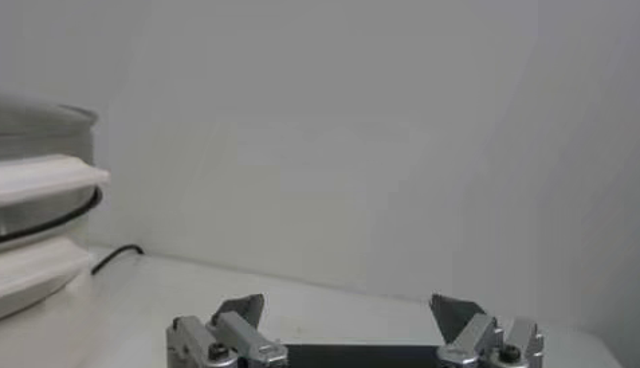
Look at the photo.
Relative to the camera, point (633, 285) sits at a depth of 508 millimetres.
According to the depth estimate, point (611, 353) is 530 millimetres from the camera.
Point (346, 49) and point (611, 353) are 501 millimetres apart.
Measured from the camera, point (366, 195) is 567 millimetres away.
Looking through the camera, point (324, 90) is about 557 millimetres away.
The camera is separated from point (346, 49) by 541 millimetres.
